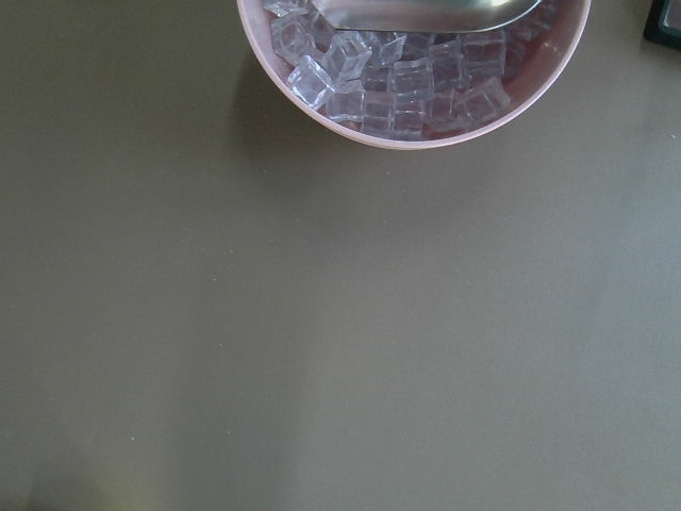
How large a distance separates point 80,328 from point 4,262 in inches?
3.01

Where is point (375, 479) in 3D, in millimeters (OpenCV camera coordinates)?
(24, 166, 362)

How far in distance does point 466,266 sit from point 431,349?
67 millimetres

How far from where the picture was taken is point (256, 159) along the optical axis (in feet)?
1.209

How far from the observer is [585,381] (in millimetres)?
362

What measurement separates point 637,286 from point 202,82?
35.8cm

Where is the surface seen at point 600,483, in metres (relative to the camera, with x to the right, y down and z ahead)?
(0.190, 0.169, 0.360)

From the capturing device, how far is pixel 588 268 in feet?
1.192

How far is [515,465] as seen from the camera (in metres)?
0.361

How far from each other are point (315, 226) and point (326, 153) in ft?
0.180

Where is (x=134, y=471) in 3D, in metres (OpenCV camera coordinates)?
(-0.154, 0.161, 0.365)

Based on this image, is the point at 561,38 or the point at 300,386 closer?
the point at 561,38

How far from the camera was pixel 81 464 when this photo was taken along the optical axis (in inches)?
14.39

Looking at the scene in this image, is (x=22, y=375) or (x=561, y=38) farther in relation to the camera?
(x=22, y=375)

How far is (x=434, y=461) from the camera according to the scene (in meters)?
0.362

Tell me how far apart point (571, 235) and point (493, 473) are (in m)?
0.184

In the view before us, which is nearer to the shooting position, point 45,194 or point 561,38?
point 561,38

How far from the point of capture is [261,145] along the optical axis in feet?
1.210

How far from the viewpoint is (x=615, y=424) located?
1.184ft

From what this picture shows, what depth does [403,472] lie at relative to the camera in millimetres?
362

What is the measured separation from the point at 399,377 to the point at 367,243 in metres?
0.102
